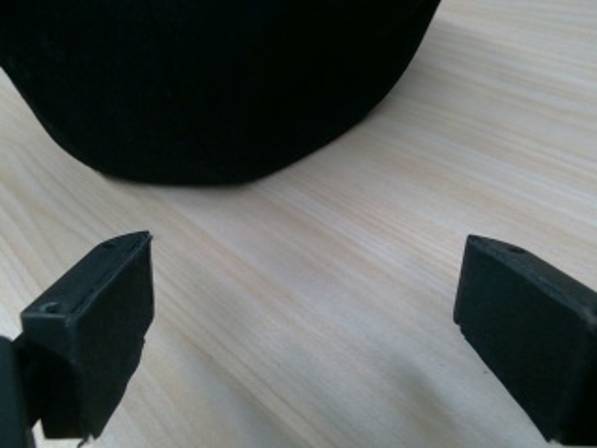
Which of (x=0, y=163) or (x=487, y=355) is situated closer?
(x=487, y=355)

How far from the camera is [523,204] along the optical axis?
159mm

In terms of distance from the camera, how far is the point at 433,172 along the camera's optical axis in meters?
0.171

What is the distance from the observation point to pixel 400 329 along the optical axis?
0.129 meters

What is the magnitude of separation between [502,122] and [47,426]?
0.199m

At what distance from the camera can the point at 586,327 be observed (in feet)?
0.212

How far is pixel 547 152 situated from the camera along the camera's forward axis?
17.6cm

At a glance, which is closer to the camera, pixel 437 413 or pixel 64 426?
pixel 64 426

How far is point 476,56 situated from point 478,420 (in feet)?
0.616

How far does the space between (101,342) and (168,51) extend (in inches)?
3.42

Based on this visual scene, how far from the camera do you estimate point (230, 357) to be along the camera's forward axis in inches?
4.87

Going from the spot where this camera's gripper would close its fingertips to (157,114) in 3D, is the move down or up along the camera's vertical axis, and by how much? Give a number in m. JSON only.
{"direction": "up", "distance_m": 0.043}

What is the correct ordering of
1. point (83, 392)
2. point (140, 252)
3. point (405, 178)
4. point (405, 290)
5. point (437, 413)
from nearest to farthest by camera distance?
point (83, 392) < point (140, 252) < point (437, 413) < point (405, 290) < point (405, 178)

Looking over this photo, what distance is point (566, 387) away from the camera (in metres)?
0.068

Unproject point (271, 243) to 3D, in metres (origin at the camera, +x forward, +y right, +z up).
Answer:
(0.151, -0.010, -0.007)

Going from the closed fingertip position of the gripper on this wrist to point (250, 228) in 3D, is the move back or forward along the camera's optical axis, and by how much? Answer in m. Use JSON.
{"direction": "forward", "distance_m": 0.042}

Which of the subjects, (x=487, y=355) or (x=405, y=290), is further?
(x=405, y=290)

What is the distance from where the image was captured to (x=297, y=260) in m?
0.146

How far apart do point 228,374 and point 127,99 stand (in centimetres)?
9.3

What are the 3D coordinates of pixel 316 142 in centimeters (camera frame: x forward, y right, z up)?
(17.7, 0.7, 3.5)

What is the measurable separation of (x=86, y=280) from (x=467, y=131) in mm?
171

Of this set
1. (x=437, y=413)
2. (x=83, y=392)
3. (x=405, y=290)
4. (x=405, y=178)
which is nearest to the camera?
(x=83, y=392)

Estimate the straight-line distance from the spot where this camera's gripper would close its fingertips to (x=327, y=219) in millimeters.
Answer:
47

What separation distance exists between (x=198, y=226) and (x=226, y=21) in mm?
75

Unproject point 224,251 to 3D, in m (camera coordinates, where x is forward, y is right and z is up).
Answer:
(0.149, -0.027, -0.010)

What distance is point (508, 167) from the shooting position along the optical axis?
0.172 meters

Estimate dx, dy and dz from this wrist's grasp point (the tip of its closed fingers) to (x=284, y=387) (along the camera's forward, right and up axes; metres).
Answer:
(0.005, -0.003, -0.041)
